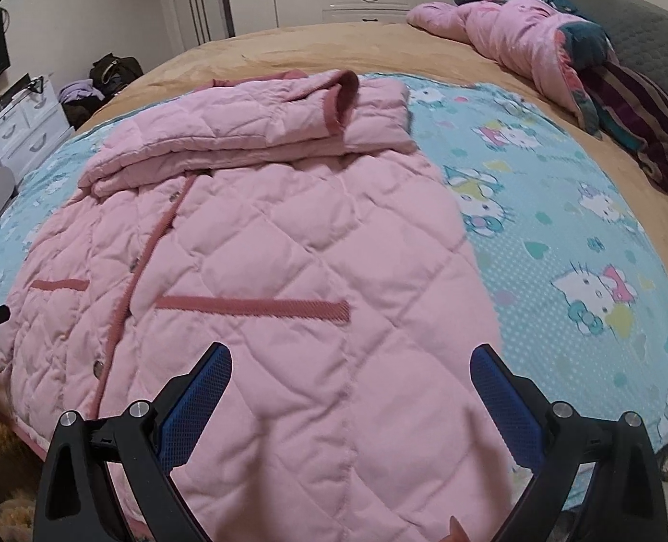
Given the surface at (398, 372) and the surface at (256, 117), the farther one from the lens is the surface at (256, 117).
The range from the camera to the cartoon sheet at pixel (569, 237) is 0.235 m.
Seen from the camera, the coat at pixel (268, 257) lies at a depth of 0.205 m.
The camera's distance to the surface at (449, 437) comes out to 0.119 m.
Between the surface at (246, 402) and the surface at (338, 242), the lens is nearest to the surface at (246, 402).
